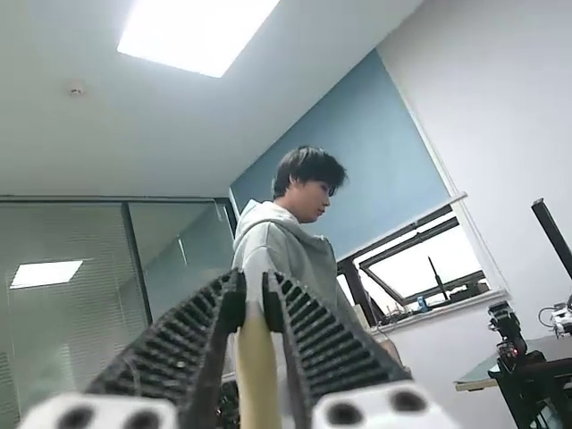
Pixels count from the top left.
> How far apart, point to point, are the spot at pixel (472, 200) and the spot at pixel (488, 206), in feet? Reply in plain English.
I'd say 0.3 ft.
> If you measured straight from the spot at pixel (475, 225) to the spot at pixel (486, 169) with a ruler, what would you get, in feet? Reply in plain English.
roughly 0.9 ft
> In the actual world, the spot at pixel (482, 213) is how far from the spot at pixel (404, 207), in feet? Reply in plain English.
Close to 1.4 ft.
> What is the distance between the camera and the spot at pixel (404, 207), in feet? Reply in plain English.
The depth is 7.7 ft.
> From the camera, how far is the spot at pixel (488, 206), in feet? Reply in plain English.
Its depth is about 6.6 ft.
